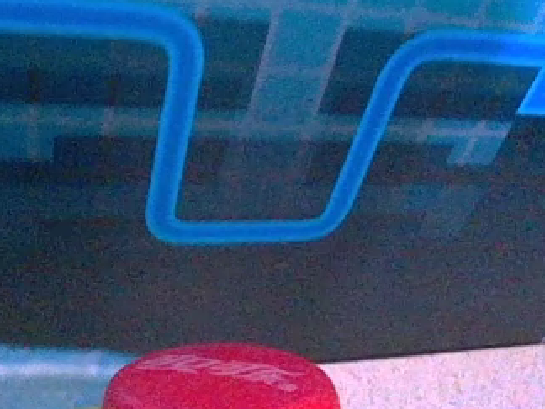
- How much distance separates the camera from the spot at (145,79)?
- About 31.9 centimeters
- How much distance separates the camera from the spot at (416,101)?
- About 38.1 centimeters
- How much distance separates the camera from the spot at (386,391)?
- About 53.5 centimeters
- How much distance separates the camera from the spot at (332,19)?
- About 32.9 centimeters
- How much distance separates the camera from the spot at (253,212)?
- About 40.3 centimeters
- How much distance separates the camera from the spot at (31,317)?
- About 40.6 centimeters
